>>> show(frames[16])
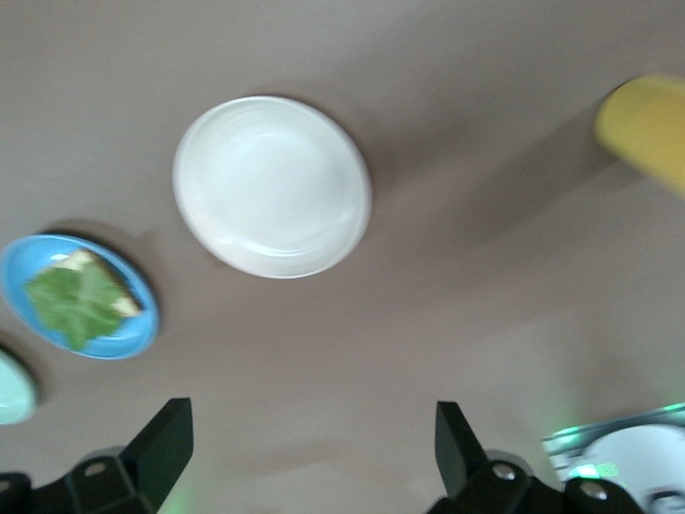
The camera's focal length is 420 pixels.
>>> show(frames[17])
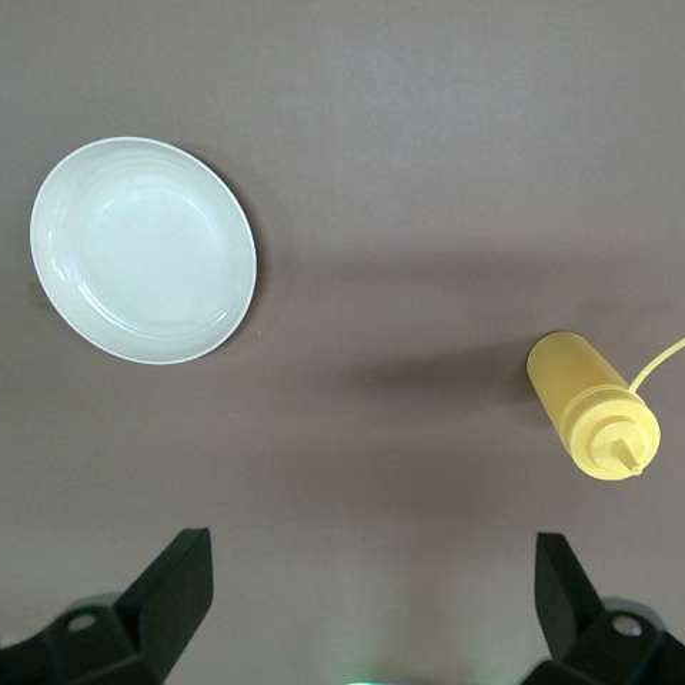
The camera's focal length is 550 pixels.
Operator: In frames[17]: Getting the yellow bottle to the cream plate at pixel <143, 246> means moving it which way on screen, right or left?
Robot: left
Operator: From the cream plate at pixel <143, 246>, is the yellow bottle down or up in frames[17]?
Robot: down
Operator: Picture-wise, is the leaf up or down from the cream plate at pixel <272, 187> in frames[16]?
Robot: down
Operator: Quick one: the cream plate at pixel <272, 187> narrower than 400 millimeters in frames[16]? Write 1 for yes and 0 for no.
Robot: 1
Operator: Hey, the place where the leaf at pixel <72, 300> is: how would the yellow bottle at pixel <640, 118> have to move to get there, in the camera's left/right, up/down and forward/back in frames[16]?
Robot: left 574 millimeters, down 161 millimeters, forward 203 millimeters
